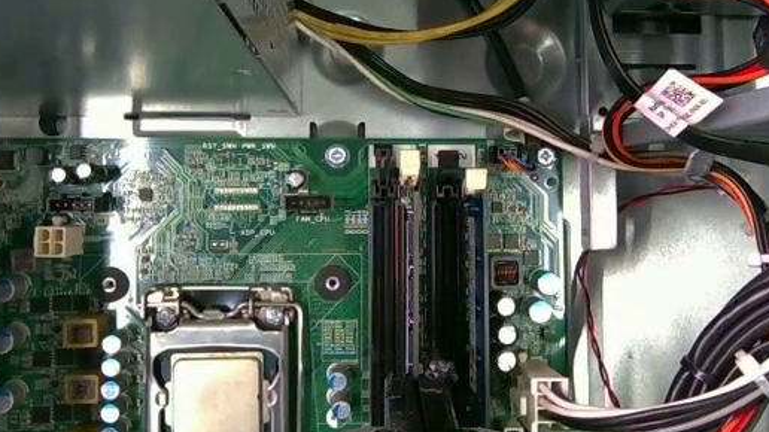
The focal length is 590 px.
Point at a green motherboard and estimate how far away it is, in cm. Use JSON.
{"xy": [106, 292], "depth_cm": 19.8}
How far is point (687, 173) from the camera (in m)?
0.18
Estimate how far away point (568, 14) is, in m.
0.22
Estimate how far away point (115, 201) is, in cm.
20.0
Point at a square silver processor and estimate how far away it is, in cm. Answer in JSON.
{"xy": [215, 413], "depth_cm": 19.2}
